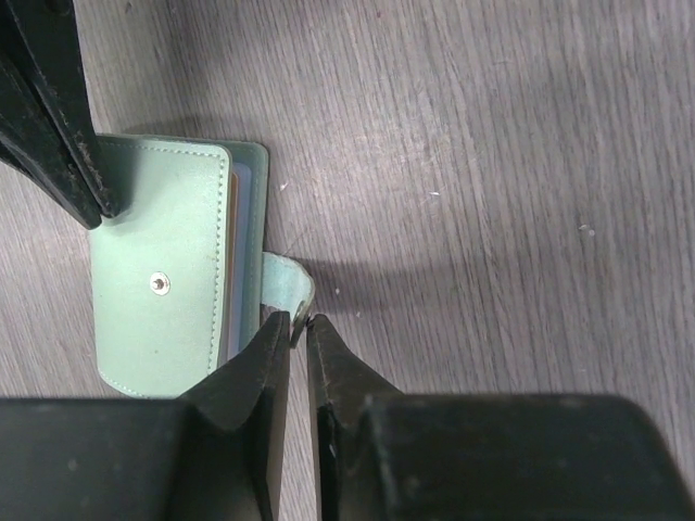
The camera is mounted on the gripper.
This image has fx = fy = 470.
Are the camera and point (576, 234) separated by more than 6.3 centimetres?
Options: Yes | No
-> Yes
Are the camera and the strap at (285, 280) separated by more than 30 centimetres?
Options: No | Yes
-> No
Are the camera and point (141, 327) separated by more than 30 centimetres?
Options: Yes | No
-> No
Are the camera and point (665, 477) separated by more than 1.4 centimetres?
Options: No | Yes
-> Yes
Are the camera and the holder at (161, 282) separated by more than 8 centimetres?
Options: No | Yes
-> Yes
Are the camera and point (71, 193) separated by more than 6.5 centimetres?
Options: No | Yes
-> Yes
